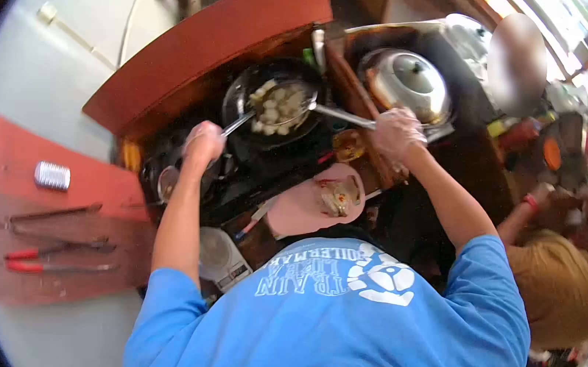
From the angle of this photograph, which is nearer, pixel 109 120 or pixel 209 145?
pixel 209 145

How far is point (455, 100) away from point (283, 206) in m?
0.733

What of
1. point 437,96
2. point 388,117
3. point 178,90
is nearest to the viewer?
point 388,117

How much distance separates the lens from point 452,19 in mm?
635

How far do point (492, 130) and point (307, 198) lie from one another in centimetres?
76.8

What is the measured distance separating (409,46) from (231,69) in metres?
0.583

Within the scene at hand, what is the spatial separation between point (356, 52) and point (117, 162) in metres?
0.935

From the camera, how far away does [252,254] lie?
0.770 metres

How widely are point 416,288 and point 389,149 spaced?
28.7 centimetres

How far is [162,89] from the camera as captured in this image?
631 mm

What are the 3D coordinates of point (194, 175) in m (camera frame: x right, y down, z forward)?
(-0.202, -0.015, 0.428)

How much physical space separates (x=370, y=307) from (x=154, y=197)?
0.743 meters

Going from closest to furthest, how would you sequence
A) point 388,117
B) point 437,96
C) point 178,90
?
point 388,117, point 437,96, point 178,90

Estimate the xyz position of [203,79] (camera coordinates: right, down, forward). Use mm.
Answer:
(-305, -343, 653)

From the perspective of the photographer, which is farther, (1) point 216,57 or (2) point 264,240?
(2) point 264,240

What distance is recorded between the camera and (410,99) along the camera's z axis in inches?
24.54

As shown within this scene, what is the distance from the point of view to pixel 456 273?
265 mm

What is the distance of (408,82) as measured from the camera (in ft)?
1.811

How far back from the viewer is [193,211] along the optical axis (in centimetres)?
42.0

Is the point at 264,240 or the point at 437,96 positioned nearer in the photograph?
the point at 437,96

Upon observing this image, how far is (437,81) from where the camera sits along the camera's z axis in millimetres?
558

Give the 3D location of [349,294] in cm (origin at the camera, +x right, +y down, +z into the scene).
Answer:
(6.8, 14.0, 25.6)

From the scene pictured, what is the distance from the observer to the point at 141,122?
2.164 ft
